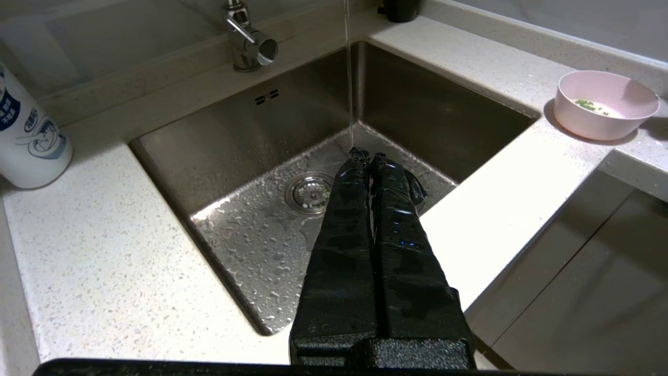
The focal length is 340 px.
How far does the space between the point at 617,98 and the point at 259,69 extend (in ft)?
1.966

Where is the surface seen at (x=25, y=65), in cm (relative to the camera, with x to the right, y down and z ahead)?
(-43.2, -17.3, 46.3)

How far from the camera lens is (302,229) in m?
0.607

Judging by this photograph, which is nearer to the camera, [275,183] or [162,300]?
[162,300]

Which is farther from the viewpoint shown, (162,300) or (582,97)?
(582,97)

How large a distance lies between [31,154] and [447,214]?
50.8 cm

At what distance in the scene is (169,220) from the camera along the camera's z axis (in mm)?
376

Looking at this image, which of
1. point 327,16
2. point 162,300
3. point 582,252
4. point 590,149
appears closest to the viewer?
point 162,300

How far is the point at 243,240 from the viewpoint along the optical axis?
22.86 inches

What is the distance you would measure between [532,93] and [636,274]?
31.8cm

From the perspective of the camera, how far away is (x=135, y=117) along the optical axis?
1.695 ft

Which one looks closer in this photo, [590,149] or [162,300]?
[162,300]

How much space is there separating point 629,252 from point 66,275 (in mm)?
729

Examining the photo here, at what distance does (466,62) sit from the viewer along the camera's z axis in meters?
0.619

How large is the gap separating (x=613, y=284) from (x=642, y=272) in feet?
0.173

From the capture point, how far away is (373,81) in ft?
2.383

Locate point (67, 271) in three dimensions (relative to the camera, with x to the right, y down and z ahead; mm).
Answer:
(-280, 83, 344)

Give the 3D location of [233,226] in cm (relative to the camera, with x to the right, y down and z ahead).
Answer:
(-18.6, 6.3, 59.9)

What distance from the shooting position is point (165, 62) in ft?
1.828

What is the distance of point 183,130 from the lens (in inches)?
20.81

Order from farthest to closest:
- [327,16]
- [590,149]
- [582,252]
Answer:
[327,16] > [582,252] > [590,149]

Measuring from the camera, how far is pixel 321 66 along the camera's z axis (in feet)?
2.133

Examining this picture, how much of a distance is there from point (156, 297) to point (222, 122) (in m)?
0.329
